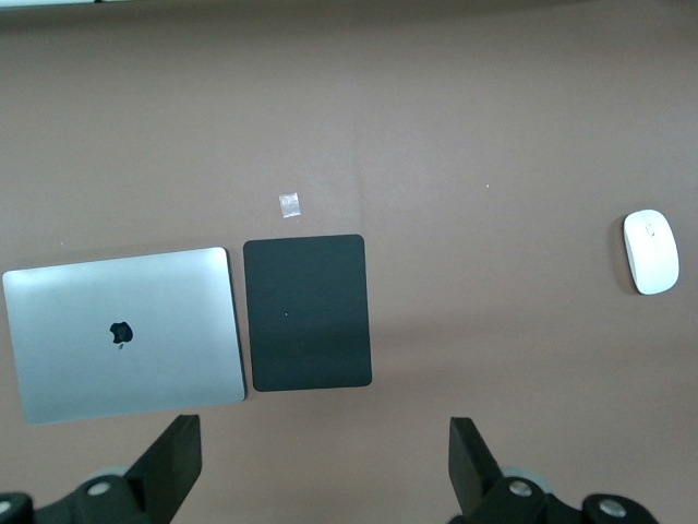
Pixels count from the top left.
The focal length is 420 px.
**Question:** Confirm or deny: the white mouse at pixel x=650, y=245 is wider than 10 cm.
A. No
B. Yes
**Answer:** A

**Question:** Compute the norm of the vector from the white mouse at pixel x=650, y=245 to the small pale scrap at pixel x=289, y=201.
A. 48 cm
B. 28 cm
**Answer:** A

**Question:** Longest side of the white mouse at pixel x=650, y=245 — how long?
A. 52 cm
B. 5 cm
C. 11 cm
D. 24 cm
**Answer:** C

